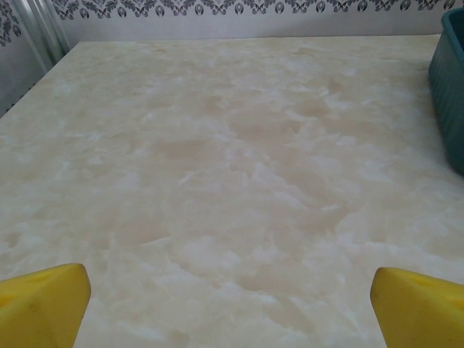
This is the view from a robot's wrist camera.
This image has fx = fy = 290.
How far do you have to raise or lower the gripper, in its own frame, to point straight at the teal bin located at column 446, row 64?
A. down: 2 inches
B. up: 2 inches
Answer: B. up: 2 inches
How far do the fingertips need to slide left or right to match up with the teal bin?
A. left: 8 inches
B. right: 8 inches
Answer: B. right: 8 inches
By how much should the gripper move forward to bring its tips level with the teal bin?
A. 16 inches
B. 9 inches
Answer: B. 9 inches
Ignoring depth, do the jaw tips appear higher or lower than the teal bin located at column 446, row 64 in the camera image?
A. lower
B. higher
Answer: A. lower
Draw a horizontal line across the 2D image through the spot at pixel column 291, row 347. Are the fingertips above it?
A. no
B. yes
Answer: B. yes
